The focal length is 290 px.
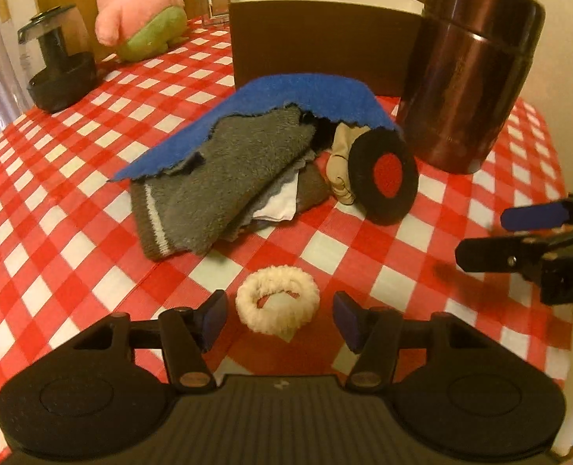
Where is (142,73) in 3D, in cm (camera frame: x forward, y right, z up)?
(36.8, -22.3, 24.7)

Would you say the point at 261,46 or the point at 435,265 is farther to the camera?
the point at 261,46

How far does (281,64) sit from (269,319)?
0.861ft

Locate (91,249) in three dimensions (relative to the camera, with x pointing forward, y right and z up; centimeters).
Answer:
(19.6, -15.4, -1.4)

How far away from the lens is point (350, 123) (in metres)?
0.229

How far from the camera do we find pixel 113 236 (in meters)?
0.204

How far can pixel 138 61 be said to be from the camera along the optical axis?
396mm

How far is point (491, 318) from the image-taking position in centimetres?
17.1

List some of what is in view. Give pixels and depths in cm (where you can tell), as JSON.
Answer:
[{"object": "dark-based jar", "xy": [57, 70], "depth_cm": 29.0}, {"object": "grey towel", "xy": [227, 180], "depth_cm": 16.8}, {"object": "brown open box", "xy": [320, 43], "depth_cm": 26.6}, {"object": "pink plush star", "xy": [140, 20], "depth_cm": 33.0}, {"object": "cream fuzzy hair tie", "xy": [277, 305]}]

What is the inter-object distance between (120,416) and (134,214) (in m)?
0.185

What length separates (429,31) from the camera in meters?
0.182

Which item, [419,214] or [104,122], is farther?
[104,122]

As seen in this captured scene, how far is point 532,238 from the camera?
0.101 m

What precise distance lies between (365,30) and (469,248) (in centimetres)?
25.3

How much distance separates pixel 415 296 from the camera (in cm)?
18.4

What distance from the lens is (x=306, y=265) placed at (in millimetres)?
197

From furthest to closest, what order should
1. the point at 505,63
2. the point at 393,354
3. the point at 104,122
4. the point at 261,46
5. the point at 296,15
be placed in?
the point at 104,122 → the point at 261,46 → the point at 296,15 → the point at 505,63 → the point at 393,354
